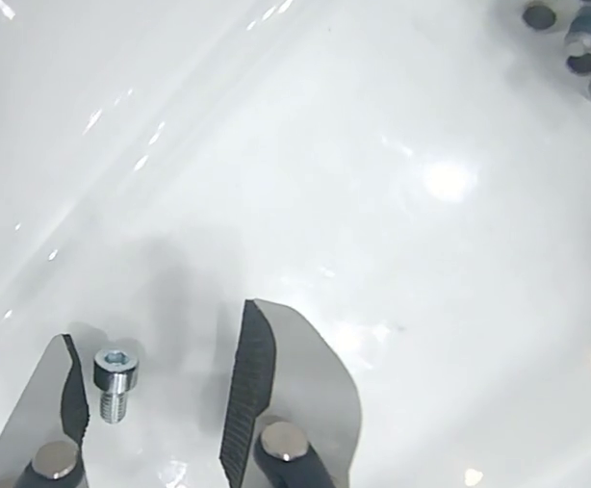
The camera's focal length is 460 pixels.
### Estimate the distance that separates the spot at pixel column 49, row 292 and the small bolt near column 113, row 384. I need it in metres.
approx 0.029 metres

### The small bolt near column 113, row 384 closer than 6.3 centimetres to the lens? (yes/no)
No

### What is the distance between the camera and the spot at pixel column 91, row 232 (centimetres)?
Its depth is about 10.9 centimetres.

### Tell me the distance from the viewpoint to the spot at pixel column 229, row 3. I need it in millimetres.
Close to 109 millimetres.

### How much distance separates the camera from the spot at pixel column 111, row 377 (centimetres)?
About 10.7 centimetres.

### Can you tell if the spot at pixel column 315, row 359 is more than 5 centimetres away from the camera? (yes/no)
Yes

